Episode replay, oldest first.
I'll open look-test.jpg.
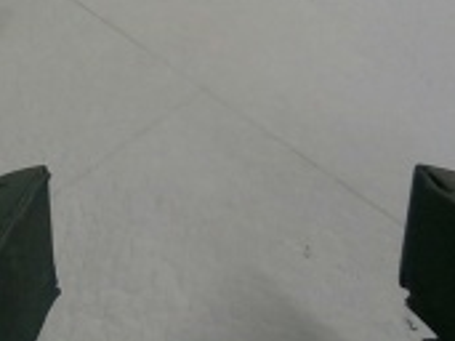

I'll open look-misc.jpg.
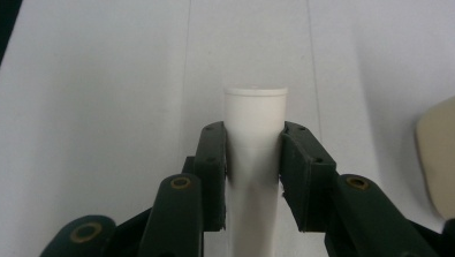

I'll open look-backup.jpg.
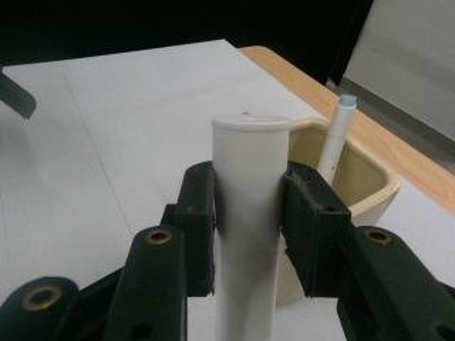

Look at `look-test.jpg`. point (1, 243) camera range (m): 0.07
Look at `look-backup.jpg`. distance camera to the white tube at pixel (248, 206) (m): 0.09
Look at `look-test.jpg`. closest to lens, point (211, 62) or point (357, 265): point (357, 265)
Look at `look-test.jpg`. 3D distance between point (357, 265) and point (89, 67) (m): 0.10
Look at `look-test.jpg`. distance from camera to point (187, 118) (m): 0.17
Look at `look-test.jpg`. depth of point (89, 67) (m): 0.18
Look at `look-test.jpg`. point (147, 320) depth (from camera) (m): 0.13
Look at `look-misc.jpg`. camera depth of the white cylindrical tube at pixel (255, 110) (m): 0.09
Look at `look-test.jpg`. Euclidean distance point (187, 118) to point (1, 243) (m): 0.10
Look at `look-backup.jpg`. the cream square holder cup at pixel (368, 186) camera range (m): 0.21
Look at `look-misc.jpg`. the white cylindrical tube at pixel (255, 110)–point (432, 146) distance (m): 0.14
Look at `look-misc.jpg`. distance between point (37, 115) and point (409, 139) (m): 0.24
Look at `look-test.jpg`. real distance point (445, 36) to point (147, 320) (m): 0.14
